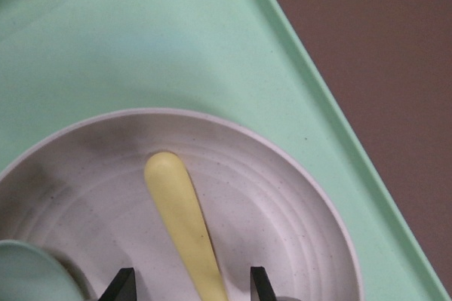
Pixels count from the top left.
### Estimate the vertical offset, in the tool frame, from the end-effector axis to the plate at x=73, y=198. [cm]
up by 5.0

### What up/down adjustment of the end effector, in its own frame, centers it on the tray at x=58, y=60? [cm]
up by 12.3

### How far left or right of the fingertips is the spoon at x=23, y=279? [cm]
left by 8.4

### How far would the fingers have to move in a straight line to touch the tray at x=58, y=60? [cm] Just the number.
14.3

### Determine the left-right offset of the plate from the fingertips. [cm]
left by 6.1

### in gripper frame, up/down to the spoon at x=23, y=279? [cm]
up by 1.1

